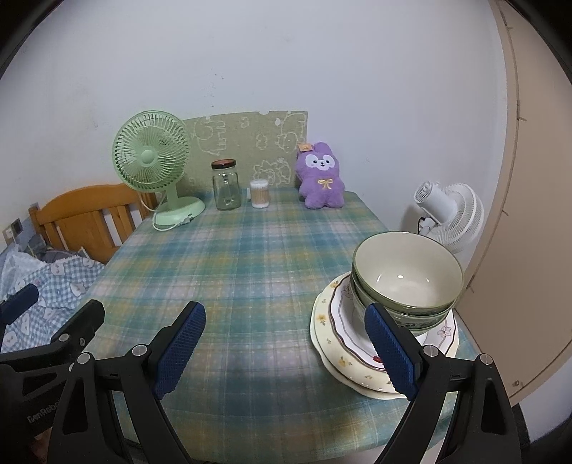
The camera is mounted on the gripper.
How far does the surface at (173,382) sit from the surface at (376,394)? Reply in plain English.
That's roughly 0.196 m.

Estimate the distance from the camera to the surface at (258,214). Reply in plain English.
It's about 0.592 m away.

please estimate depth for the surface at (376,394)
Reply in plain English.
It's 0.170 m away.

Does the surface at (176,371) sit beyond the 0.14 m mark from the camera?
nope

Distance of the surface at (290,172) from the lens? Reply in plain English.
Estimated at 0.716 m.

